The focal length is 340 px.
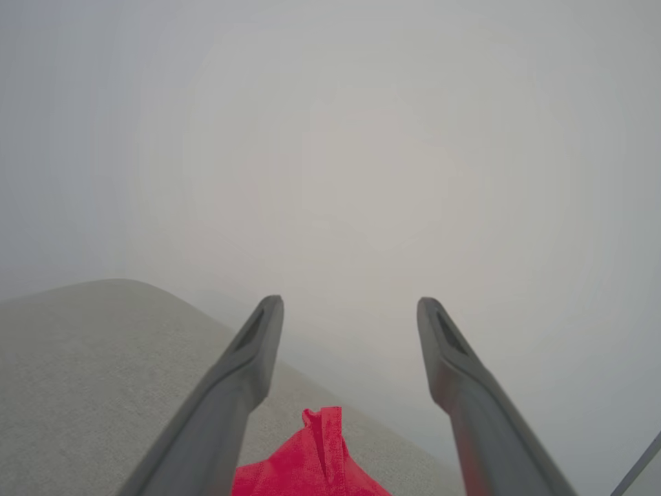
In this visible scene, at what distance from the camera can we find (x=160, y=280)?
0.786 metres

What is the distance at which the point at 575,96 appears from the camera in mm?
361

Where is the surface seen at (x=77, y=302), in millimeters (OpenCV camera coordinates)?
(-394, 85, 536)

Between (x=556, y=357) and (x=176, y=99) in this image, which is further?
(x=176, y=99)

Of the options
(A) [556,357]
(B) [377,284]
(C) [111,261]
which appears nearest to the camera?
(A) [556,357]

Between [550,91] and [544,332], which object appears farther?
[544,332]

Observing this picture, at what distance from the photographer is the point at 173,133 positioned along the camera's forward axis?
0.704 m

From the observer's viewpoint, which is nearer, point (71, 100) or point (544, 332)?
point (544, 332)

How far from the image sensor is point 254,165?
0.619 meters

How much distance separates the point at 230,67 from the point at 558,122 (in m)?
0.516

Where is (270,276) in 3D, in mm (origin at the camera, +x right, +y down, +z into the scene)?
(-115, 56, 666)

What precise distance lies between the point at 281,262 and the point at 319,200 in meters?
0.151

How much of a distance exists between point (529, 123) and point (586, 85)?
66 mm

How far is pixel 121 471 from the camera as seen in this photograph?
30.3 centimetres

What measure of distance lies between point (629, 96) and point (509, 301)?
0.271 metres

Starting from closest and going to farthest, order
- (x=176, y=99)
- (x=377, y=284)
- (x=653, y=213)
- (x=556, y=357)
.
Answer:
(x=653, y=213) < (x=556, y=357) < (x=377, y=284) < (x=176, y=99)

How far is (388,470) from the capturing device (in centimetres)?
36.8

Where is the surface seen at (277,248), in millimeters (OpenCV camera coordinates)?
(-100, 1, 641)

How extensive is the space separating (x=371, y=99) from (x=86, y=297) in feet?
1.773

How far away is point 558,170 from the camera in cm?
38.5

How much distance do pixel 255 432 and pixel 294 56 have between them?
1.711 ft

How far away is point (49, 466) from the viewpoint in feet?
0.963

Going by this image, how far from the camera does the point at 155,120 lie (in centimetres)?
72.2
